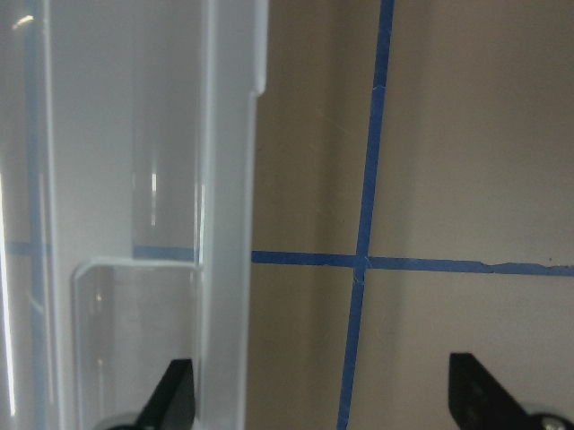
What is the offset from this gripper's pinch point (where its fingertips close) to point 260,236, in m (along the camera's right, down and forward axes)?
(-0.034, -0.041, 0.162)

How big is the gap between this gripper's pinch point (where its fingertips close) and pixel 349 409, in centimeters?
22.7

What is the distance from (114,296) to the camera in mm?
316

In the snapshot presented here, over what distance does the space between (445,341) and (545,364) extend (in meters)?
0.10

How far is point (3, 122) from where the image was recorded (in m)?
0.29

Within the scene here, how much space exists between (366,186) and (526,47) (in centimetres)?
16.2

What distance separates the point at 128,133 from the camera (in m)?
0.30

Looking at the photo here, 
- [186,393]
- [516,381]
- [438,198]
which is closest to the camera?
[186,393]

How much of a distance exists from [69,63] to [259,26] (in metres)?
0.13

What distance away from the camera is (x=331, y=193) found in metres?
0.32

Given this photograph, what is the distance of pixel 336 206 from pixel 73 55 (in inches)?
8.47

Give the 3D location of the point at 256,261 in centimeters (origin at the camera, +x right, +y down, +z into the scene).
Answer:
(-2.6, 3.6, 32.5)

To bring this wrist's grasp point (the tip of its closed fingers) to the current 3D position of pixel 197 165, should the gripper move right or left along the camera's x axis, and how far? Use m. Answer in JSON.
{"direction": "left", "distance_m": 0.079}

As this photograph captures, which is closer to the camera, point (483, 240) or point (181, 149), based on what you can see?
point (181, 149)

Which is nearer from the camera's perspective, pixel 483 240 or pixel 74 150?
pixel 74 150

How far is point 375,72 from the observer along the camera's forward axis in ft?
1.02

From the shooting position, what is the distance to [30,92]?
287 mm

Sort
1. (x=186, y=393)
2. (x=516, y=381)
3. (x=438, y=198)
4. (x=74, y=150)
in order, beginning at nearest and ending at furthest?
(x=186, y=393)
(x=74, y=150)
(x=438, y=198)
(x=516, y=381)

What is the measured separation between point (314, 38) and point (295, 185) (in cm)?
10.8

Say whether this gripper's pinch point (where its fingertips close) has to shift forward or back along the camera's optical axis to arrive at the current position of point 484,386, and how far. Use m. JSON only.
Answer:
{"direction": "back", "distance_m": 0.040}

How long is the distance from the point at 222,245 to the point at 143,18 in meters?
0.17

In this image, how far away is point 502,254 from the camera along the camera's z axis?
0.34 m

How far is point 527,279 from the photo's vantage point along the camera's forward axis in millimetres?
351

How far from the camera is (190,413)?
0.14 metres

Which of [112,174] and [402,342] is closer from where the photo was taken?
[112,174]

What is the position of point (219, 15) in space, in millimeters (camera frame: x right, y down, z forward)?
(-49, -140, 292)

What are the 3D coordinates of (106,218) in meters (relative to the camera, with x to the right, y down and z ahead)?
(-0.134, 0.002, 0.307)
